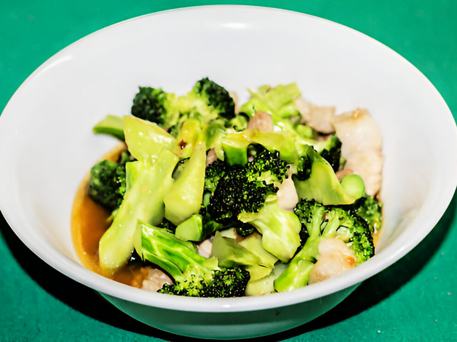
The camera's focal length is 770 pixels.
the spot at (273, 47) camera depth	14.0 inches
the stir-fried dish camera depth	11.6 inches
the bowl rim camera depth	10.0 inches
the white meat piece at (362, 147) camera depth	13.3 inches
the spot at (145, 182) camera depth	12.3 inches
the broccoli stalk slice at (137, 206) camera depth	12.2 inches
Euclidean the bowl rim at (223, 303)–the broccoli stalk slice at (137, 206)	2.9 inches
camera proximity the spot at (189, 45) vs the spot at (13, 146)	The spot at (13, 146)
